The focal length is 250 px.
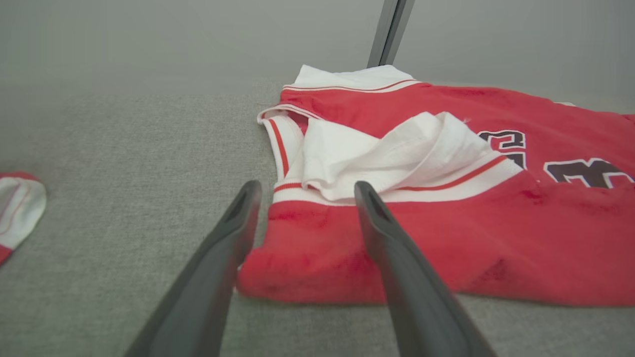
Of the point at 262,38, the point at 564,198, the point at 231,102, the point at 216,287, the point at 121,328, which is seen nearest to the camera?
the point at 216,287

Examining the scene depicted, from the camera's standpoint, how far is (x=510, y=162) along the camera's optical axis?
0.159 m

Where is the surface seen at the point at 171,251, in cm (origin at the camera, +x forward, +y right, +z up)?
(11.8, -7.1, -3.6)

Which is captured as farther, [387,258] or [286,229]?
[286,229]

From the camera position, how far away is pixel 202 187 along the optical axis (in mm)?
147

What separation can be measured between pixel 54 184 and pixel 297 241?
5.97 inches

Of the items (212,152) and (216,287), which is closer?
(216,287)

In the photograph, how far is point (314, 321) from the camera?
105mm

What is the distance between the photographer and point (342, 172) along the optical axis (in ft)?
0.478

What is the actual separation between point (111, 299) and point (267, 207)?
8.0 cm

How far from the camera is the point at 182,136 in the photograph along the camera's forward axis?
0.585ft

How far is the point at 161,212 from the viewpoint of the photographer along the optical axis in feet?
0.435

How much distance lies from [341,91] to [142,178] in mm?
181

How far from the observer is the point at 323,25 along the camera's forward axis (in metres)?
0.490

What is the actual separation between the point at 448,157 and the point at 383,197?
0.156ft

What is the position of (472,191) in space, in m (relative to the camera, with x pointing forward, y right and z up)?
(0.158, 0.100, -0.009)

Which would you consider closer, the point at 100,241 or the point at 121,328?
the point at 121,328

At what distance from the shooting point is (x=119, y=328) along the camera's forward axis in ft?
0.314

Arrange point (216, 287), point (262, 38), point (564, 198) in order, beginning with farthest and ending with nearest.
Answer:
point (262, 38) → point (564, 198) → point (216, 287)

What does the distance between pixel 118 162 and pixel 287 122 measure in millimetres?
117

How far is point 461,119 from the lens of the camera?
0.727 feet

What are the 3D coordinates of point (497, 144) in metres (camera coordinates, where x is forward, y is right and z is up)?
(0.203, 0.151, 0.028)

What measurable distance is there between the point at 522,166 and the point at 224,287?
0.224 metres
